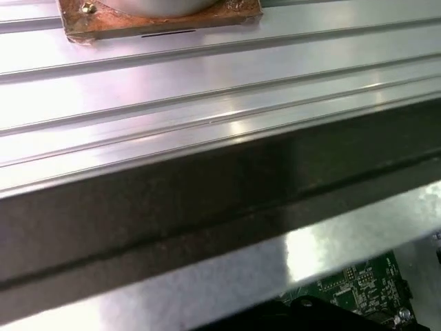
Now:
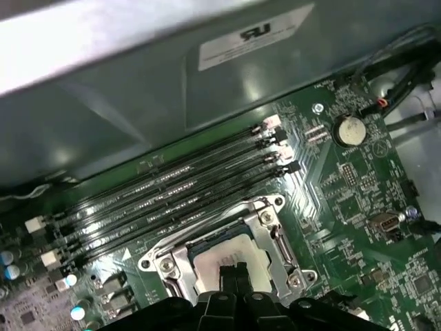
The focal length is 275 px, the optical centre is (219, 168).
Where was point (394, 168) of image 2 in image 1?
[390, 266]
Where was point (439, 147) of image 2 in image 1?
[428, 248]
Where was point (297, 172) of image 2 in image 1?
hidden
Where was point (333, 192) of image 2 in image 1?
[332, 284]
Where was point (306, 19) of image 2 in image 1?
moved
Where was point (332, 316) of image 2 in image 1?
on the gripper
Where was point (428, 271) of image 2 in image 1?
out of view
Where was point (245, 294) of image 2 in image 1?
out of view
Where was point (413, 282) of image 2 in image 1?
out of view
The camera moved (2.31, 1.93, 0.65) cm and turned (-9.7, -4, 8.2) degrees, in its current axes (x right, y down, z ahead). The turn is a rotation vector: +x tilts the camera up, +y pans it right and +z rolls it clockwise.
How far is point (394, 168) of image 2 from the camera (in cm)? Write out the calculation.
Same point in image 1: (390, 266)
Lens distortion: small
With the camera's turn undone = (390, 266) rotated by (9.7, 4, -8.2) degrees = (420, 193)
Parallax in x = 420 - 394 = 26 px
Pixels from centre = 420 - 219 = 201 px
Depth = (focal length × move right - pixels from centre × move ahead) / parallax = (275 × 2.31 - 201 × 0.65) / 26 = (635.25 - 130.65) / 26 = 504.6 / 26 = 19.4 cm
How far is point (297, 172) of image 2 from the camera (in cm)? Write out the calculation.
Same point in image 1: hidden, so can't triangulate
Depth ≈ 18.6 cm
